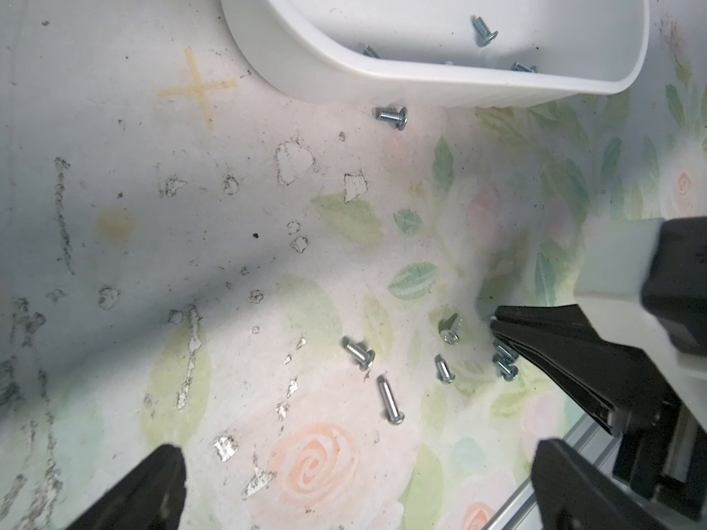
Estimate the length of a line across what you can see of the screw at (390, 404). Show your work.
Real span: about 2.9 cm
Edges: (377, 378), (399, 423)
Span in the image = sqrt((399 - 377)^2 + (423 - 378)^2) = 50 px
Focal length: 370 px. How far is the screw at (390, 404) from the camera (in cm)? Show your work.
Depth = focal length * real span / span in the image = 370 * 2.9 / 50 = 21.5 cm
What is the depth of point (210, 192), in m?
0.162
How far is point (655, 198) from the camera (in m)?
0.366
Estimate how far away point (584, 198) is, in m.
0.303
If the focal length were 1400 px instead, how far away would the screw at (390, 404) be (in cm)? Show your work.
Depth = focal length * real span / span in the image = 1400 * 2.9 / 50 = 81.2 cm
